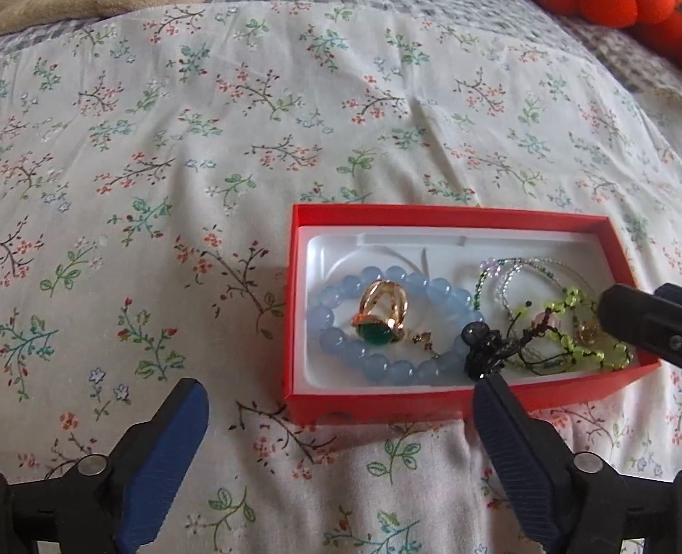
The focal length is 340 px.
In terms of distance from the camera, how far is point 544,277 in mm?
196

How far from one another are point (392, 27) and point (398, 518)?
16.24 inches

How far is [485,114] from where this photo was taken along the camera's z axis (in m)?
0.35

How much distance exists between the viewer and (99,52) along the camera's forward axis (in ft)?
1.03

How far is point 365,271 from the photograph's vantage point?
0.19 m

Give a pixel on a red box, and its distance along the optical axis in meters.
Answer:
(457, 400), 0.153 meters

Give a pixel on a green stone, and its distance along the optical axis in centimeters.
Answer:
(379, 318), 16.4 centimeters

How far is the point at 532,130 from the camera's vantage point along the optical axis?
0.35m

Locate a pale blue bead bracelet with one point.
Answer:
(430, 293)

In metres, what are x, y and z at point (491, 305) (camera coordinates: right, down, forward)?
(0.073, 0.014, 0.187)

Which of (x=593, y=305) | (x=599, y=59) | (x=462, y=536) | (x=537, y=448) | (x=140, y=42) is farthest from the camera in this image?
(x=599, y=59)

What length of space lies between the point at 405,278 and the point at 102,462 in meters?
0.15

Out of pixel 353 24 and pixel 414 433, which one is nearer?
pixel 414 433

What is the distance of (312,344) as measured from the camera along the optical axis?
168 millimetres

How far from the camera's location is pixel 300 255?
18.8 centimetres

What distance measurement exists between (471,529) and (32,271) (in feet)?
0.96

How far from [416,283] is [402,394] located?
6.0cm

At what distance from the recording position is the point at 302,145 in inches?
11.95

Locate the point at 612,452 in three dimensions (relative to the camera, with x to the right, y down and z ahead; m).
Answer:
(0.154, 0.101, 0.176)

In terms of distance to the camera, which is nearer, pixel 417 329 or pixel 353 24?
pixel 417 329
